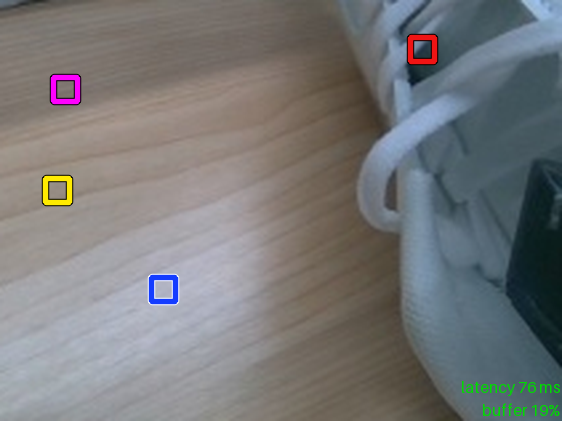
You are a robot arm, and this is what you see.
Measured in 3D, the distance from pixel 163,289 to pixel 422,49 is 0.10 m.
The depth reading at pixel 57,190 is 0.17 m.
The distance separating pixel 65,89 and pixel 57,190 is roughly 0.04 m.
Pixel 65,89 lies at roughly 0.19 m from the camera.
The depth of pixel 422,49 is 0.15 m.
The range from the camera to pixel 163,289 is 0.16 m.
